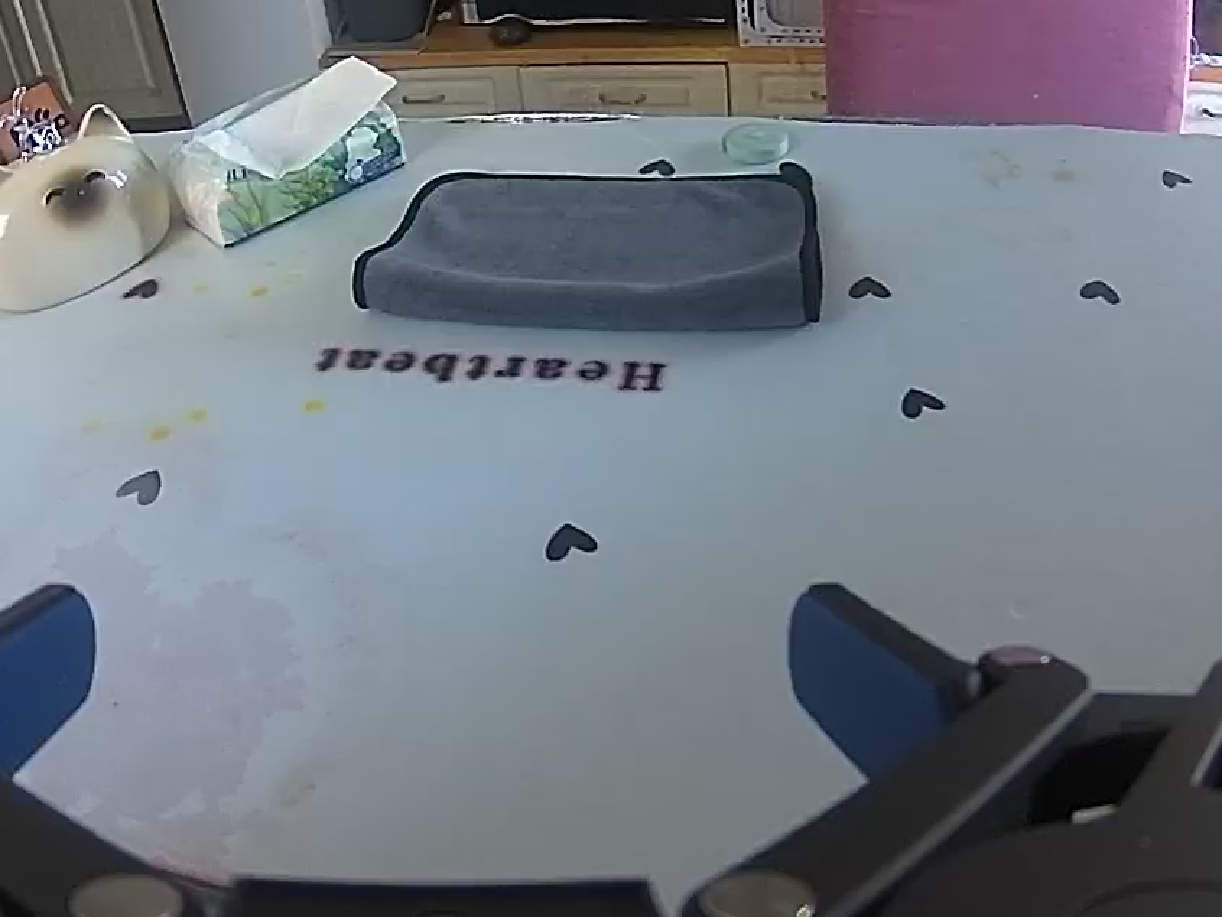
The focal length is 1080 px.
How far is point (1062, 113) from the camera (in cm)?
182.9
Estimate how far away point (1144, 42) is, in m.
1.72
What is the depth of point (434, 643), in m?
0.48
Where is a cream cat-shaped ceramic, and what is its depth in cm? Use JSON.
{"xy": [62, 221], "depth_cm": 76.6}
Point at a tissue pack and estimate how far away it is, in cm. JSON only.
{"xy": [279, 156], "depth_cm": 81.5}
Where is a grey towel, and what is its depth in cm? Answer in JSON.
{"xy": [487, 247], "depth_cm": 73.9}
